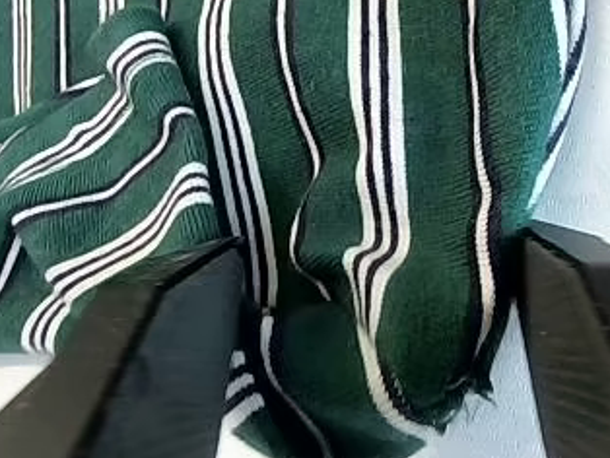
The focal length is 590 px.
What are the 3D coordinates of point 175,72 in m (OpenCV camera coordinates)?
(-0.029, -0.035, 0.133)

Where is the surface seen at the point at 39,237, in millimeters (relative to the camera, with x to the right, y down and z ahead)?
(-62, 2, 141)

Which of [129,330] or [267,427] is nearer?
[129,330]

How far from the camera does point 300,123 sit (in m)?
0.117

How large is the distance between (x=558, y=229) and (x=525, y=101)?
21 mm

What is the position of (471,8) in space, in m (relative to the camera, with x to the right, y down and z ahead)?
(0.029, -0.038, 0.099)

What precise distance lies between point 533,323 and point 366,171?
0.039m

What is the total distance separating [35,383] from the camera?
65 millimetres

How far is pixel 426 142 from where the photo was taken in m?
0.099

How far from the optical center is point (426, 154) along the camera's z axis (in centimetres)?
9.9

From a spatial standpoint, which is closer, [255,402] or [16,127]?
[255,402]

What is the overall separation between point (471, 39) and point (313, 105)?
1.26 inches

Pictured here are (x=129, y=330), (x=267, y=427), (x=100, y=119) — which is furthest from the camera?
(x=100, y=119)

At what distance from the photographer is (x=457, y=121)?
0.320 ft

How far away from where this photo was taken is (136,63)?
137mm

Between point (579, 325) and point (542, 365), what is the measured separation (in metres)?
0.013

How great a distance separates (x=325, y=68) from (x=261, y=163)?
0.023 m

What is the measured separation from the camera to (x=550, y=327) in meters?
0.075

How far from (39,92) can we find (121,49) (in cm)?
4.8

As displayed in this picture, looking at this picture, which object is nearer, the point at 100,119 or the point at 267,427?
the point at 267,427

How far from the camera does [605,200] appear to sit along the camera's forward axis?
10.3cm

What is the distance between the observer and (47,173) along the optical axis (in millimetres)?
150

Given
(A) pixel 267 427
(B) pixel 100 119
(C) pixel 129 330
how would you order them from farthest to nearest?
(B) pixel 100 119 → (A) pixel 267 427 → (C) pixel 129 330
